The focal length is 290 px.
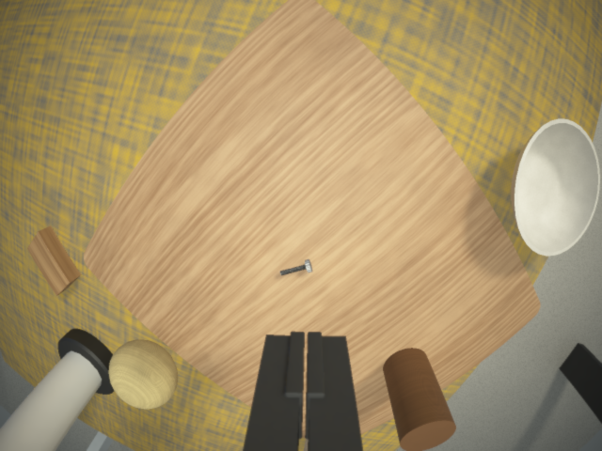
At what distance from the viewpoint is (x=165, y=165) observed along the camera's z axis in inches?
7.67

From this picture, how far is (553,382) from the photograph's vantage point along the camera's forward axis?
3.964ft

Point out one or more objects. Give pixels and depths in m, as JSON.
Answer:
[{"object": "block", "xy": [53, 260], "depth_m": 0.208}, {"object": "cylinder", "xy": [417, 401], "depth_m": 0.174}, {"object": "bolt", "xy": [298, 268], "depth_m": 0.206}, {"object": "ball", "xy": [143, 374], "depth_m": 0.193}, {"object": "bowl", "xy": [555, 187], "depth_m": 0.177}]

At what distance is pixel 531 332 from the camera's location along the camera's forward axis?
108.2 cm

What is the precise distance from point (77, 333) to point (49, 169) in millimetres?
183

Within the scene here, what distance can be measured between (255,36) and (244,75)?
2.9cm

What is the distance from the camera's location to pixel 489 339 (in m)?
0.227

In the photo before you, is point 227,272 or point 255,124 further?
point 227,272

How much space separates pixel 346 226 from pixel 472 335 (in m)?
0.165

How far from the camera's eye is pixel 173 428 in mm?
299

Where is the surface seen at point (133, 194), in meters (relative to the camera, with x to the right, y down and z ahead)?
(-0.132, -0.025, 0.202)

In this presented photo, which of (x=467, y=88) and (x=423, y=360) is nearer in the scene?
(x=467, y=88)

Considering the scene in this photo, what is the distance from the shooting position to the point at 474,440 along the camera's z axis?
1.369 m

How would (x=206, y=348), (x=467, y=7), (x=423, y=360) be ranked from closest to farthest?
(x=467, y=7) → (x=423, y=360) → (x=206, y=348)

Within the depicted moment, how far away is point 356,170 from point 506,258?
0.150 meters

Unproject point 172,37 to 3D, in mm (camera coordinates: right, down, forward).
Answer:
(-94, -138, 168)

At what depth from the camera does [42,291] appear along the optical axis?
24.7cm

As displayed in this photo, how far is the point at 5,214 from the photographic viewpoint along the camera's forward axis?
0.221 m
